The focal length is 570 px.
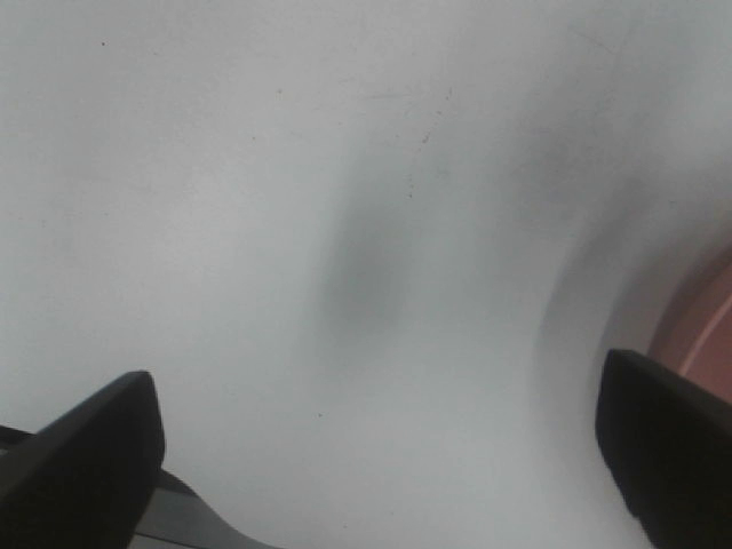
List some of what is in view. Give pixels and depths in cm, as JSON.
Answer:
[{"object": "pink plate", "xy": [700, 332], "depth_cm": 22.1}]

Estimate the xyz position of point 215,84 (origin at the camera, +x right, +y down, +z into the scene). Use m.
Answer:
(-0.056, -0.062, 0.212)

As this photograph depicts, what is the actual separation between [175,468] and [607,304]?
0.620ft

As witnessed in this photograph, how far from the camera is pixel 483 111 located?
0.216 m

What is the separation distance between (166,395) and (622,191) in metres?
0.198

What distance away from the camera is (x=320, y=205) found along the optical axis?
22.1cm

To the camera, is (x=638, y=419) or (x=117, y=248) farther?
(x=117, y=248)

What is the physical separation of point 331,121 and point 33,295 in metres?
0.135

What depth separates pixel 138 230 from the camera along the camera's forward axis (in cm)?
22.2

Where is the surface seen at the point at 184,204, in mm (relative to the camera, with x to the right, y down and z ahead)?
(-70, -19, 220)

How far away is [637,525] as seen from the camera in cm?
24.7

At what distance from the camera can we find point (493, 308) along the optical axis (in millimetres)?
230

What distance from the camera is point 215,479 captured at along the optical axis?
24.0 centimetres

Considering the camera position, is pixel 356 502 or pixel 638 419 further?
pixel 356 502

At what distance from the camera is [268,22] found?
0.209 metres

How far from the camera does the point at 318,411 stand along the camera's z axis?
0.235m

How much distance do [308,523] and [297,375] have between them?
2.58 inches

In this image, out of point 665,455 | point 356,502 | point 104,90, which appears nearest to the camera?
point 665,455
